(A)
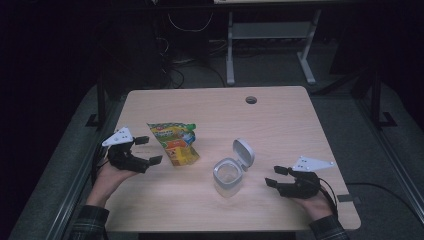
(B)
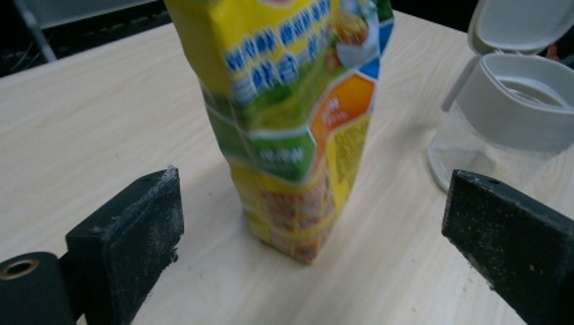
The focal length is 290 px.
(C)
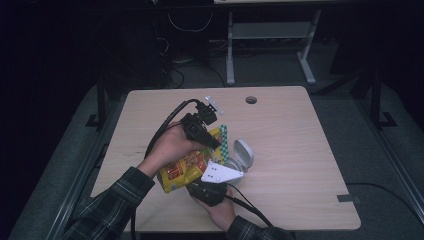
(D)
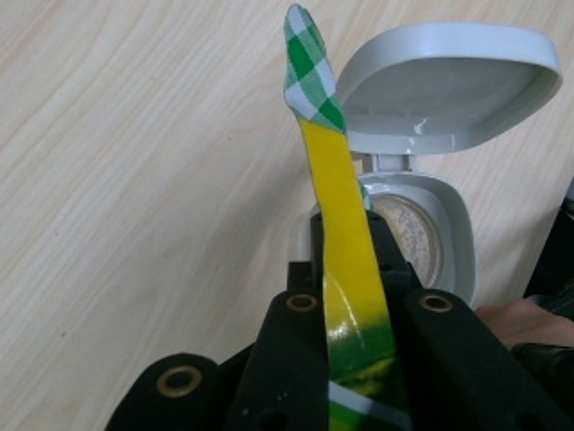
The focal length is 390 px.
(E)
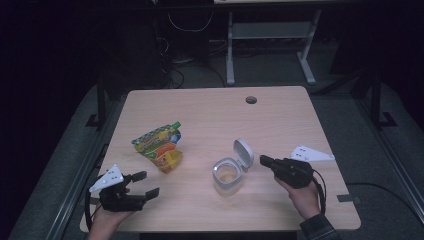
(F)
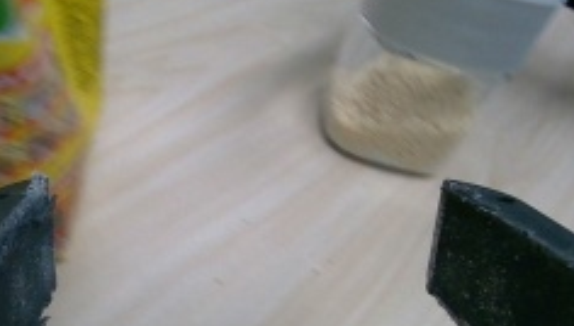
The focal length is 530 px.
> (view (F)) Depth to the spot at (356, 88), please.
11.0 in
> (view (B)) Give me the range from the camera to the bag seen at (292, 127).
4.4 in
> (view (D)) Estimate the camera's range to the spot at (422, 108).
6.3 in
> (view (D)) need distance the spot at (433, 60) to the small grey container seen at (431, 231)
3.9 in
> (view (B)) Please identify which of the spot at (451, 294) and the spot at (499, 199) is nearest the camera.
the spot at (499, 199)
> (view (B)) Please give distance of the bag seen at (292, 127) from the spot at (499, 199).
2.7 in
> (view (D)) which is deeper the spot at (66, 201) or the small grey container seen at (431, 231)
the spot at (66, 201)
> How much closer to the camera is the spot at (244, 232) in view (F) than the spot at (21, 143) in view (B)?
1.5 in
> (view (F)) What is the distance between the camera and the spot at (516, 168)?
13.2 in
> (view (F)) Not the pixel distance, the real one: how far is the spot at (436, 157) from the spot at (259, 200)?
4.0 in
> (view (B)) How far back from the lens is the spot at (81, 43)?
70.1 in
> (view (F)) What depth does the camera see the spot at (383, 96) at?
10.7 in
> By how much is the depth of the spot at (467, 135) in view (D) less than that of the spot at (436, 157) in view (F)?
4.8 in
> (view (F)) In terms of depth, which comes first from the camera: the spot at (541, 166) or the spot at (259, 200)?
the spot at (259, 200)
